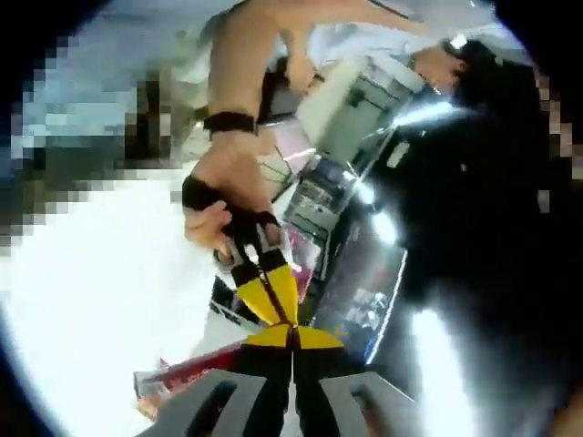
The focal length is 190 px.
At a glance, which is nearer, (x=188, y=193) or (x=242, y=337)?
(x=188, y=193)

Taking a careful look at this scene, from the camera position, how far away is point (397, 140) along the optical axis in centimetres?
391.4

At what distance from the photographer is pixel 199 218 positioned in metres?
0.175

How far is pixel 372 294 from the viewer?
75.8 centimetres

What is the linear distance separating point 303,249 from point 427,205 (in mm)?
2819

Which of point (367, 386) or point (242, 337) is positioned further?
point (242, 337)

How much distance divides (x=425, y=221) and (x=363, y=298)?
253.5 cm

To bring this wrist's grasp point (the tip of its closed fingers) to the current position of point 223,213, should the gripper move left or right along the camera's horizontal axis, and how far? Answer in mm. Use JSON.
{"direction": "left", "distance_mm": 79}

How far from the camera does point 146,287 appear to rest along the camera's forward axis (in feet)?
1.009

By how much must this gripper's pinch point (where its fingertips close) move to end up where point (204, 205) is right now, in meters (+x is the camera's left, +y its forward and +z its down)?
(0.102, 0.052, -0.086)

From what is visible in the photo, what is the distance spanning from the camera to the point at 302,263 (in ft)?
2.788

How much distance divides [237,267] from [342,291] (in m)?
0.661

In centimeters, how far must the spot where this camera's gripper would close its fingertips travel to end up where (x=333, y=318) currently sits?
65.5

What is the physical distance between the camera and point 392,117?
359.3 cm

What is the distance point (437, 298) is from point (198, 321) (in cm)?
230.5

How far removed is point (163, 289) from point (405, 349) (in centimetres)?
235.3

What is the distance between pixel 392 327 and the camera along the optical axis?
6.821ft

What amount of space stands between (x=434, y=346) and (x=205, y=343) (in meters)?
2.770

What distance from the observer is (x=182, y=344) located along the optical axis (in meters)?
0.772

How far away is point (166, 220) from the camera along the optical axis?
295mm

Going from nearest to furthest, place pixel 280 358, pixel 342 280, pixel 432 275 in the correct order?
pixel 280 358, pixel 342 280, pixel 432 275

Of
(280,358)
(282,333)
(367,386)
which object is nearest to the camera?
(367,386)

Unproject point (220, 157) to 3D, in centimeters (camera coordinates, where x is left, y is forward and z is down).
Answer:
(7.7, 18.2, -8.3)

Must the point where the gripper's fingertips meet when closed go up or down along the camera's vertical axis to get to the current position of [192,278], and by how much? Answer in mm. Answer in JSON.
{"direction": "down", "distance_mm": 83}

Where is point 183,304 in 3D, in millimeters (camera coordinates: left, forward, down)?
(388, 570, 245)

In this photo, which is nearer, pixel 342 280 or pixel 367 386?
pixel 367 386

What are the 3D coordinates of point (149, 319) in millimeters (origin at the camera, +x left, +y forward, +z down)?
(372, 360, 217)
